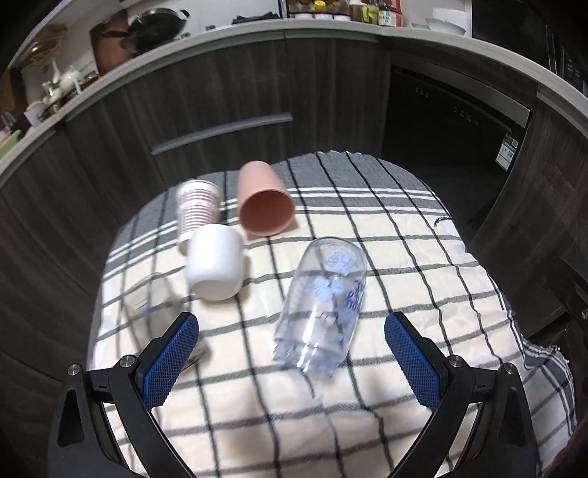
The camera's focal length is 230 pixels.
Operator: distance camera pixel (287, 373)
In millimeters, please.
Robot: It's about 201 millimeters away.
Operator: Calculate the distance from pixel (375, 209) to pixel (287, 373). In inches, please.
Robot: 10.4 inches
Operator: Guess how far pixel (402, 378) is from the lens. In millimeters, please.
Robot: The camera is 183 millimeters from pixel (402, 378).
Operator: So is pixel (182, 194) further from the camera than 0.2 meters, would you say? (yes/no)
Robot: Yes
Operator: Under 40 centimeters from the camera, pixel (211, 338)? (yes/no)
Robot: Yes
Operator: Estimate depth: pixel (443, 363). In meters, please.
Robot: Around 0.063 meters.
